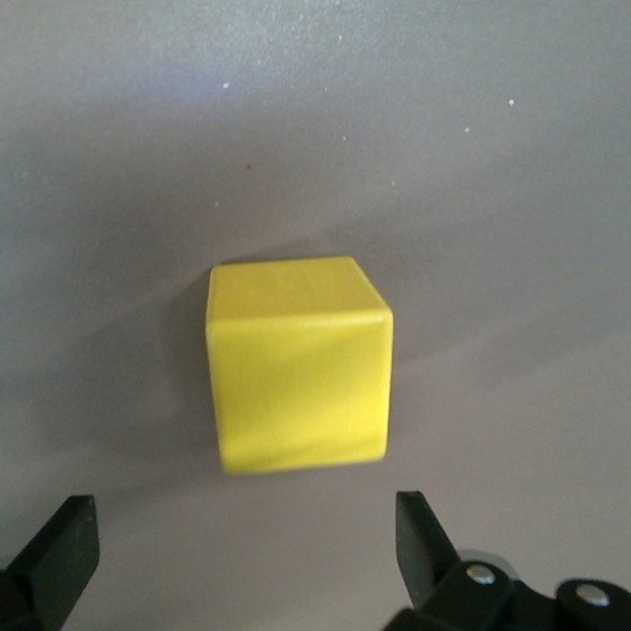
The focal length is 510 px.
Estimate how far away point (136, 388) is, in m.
0.196
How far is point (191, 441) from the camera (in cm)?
20.8
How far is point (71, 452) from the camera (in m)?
0.205
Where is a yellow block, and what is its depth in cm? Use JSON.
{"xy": [299, 329], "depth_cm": 14.1}
